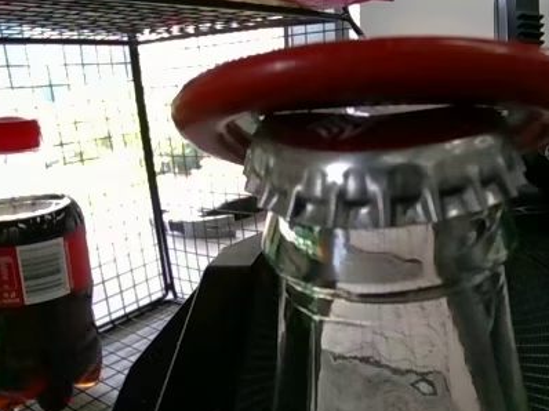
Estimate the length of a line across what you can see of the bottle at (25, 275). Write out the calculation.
Actual size: about 15.7 cm
Opposite edges: (5, 118), (43, 408)
Apparent size = sqrt((43 - 5)^2 + (408 - 118)^2) = 292 px
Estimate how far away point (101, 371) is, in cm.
32.7
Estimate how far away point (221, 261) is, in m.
0.076
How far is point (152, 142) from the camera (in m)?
0.448
